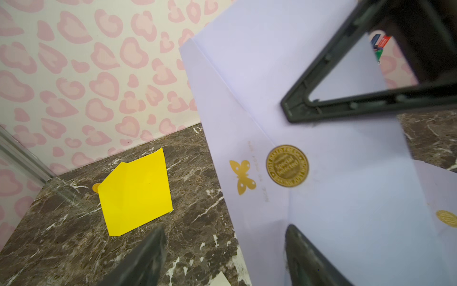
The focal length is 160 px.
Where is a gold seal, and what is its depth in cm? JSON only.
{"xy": [288, 166], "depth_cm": 9.5}
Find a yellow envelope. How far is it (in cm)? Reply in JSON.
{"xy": [134, 191], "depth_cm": 39.4}
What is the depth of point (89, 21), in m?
0.379
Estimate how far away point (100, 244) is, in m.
0.314
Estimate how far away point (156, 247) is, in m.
0.081
